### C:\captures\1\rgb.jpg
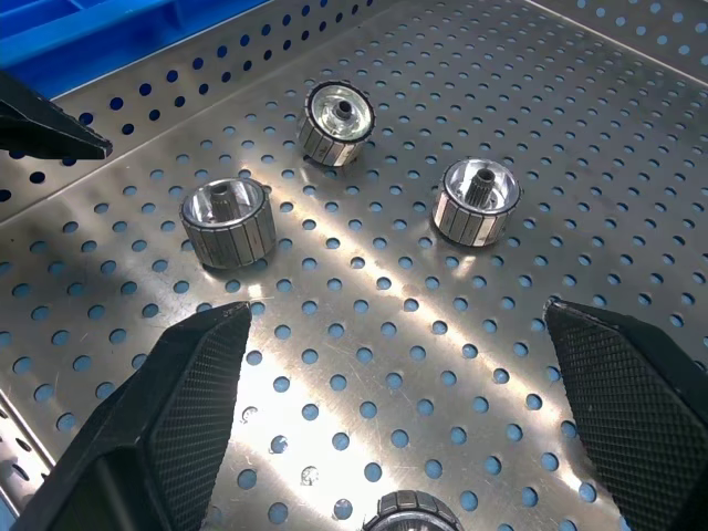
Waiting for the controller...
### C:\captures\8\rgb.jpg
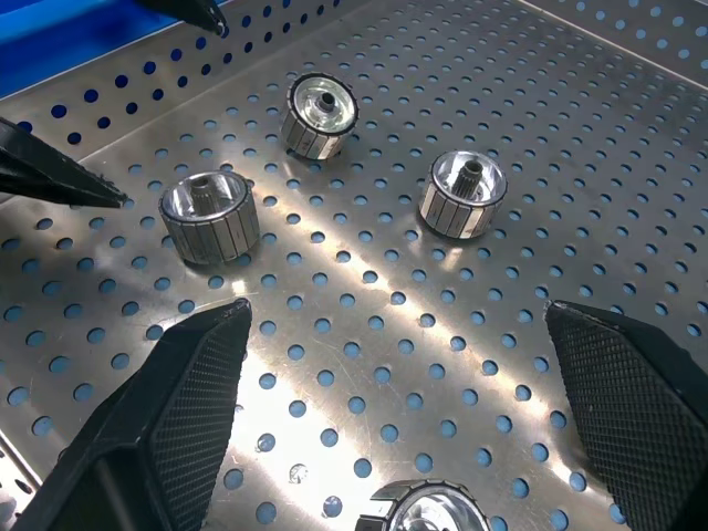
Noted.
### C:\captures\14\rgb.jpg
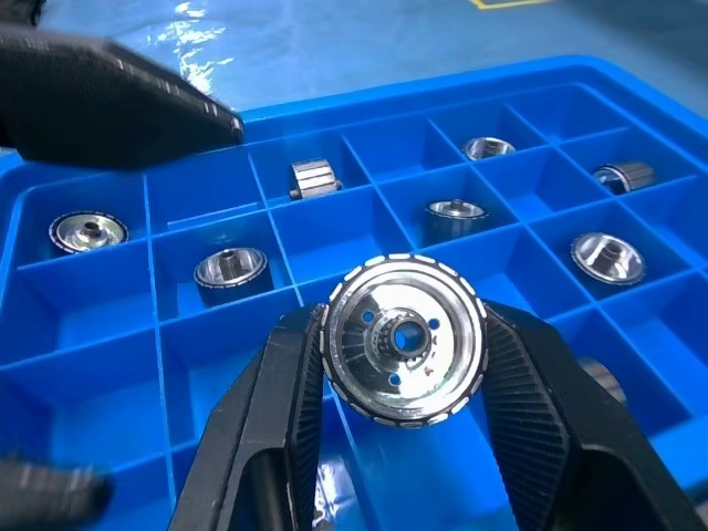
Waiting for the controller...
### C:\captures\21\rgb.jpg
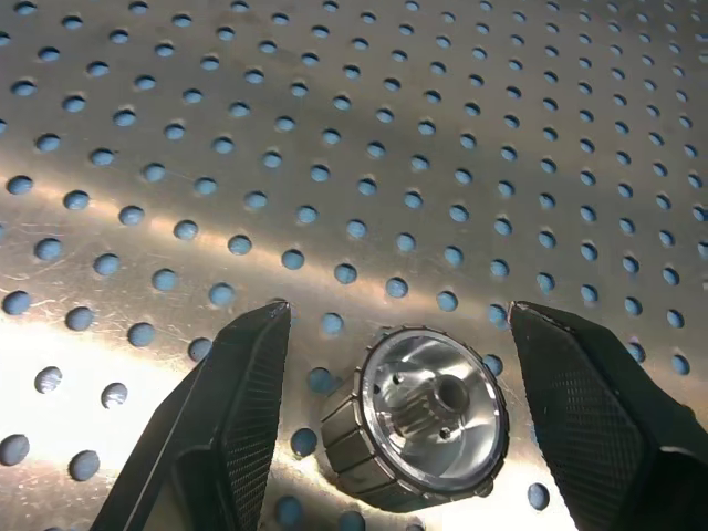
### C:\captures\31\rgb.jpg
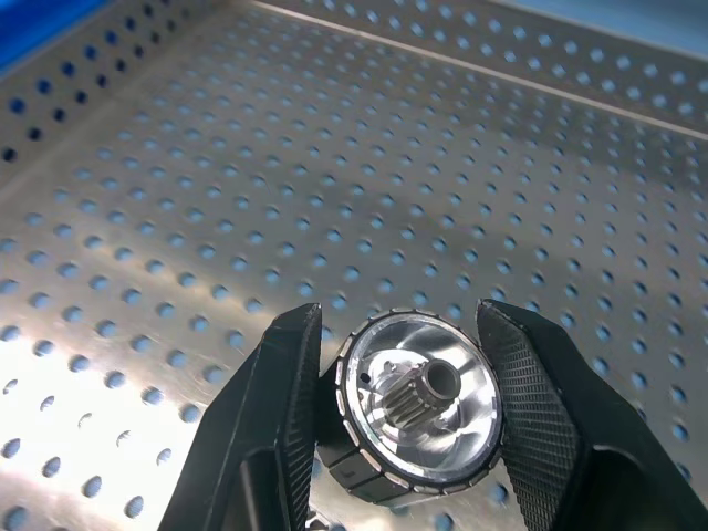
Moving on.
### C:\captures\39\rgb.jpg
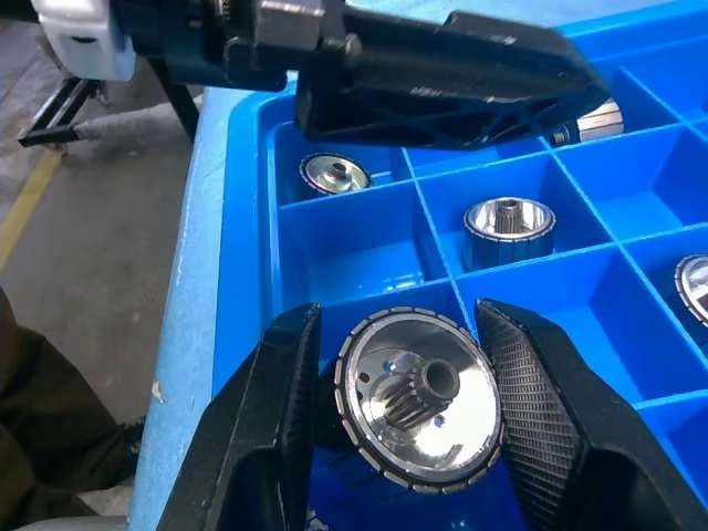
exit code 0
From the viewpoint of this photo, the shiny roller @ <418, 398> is 84 mm away.
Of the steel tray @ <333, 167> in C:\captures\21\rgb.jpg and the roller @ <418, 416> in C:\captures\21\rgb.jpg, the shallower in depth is the roller.
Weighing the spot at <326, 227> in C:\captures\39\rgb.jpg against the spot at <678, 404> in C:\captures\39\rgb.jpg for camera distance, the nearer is the spot at <678, 404> in C:\captures\39\rgb.jpg.
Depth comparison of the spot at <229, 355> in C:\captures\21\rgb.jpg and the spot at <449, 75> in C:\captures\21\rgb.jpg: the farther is the spot at <449, 75> in C:\captures\21\rgb.jpg.
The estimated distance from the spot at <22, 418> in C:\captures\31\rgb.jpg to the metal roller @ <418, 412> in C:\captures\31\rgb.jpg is 152 mm.
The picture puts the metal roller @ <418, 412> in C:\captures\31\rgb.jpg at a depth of 83 mm.
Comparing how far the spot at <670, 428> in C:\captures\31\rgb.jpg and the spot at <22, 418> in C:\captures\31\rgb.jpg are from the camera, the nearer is the spot at <22, 418> in C:\captures\31\rgb.jpg.
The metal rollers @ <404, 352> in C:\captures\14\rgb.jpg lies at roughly 90 mm from the camera.
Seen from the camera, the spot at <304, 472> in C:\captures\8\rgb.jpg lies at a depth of 154 mm.
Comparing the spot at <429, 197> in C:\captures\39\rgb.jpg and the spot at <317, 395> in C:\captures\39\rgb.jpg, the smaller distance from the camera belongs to the spot at <317, 395> in C:\captures\39\rgb.jpg.
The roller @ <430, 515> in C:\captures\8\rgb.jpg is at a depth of 138 mm.
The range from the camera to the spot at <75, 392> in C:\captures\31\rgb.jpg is 163 mm.
